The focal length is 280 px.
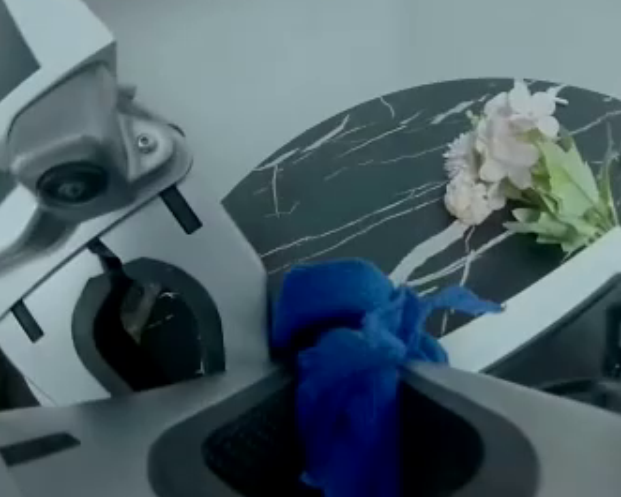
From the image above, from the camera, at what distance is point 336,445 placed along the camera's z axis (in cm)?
7.6

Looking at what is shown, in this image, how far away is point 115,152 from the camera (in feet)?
0.207

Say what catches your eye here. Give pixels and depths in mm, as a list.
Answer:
- blue cloth (357, 366): 78 mm

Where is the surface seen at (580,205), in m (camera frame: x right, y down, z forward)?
(0.202, -0.029, 0.154)

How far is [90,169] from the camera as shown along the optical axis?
2.38 inches

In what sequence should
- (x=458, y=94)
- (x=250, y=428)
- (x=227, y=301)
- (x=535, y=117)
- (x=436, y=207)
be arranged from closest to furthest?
(x=250, y=428) < (x=227, y=301) < (x=535, y=117) < (x=436, y=207) < (x=458, y=94)

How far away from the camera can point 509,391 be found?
0.065m

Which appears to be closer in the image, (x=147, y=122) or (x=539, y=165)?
(x=147, y=122)

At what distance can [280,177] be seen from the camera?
34.2cm

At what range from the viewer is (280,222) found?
0.299 m

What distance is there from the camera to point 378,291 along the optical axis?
0.101 metres

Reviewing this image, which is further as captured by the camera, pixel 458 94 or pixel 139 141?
pixel 458 94

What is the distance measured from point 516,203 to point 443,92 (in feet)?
0.785

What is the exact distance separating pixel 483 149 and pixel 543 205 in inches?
2.60

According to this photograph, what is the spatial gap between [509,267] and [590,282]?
0.328ft

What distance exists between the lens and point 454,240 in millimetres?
225

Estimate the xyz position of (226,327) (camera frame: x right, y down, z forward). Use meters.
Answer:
(-0.029, 0.027, 0.097)

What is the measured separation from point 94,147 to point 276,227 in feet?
0.785
